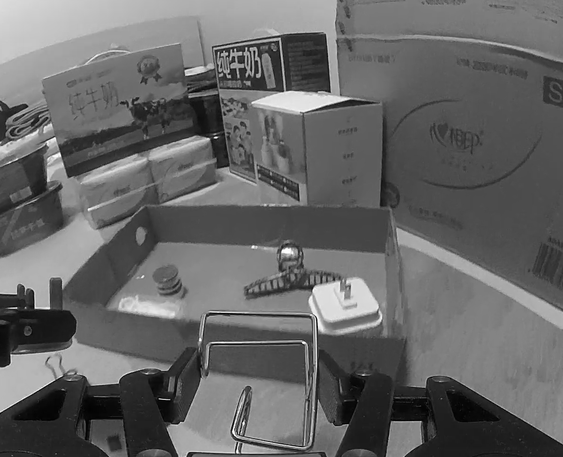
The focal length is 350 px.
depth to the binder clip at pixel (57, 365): 11.7 inches
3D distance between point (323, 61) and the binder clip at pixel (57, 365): 21.9 inches
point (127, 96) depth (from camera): 22.6 inches
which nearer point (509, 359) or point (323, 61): point (509, 359)
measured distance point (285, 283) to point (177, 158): 14.3 inches
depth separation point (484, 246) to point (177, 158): 9.2 inches
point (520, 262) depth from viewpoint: 13.8 inches
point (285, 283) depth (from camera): 15.2 inches
